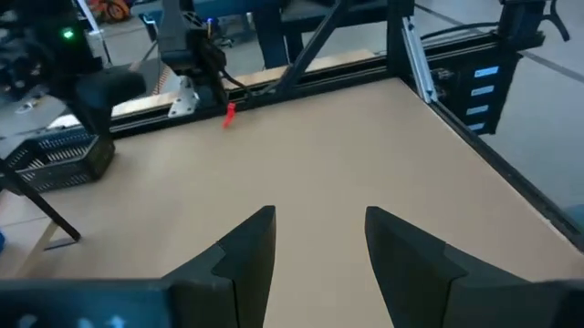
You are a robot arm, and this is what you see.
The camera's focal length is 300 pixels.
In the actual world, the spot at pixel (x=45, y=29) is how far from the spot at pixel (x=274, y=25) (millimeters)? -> 762 mm
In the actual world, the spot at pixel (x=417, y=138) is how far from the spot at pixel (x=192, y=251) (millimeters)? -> 355 mm
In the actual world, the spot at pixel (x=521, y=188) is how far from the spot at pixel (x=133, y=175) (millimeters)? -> 563 mm
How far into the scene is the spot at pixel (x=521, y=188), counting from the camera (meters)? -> 0.34 m
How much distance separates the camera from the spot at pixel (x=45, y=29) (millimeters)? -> 291 mm
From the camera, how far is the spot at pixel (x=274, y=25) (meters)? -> 0.96 m
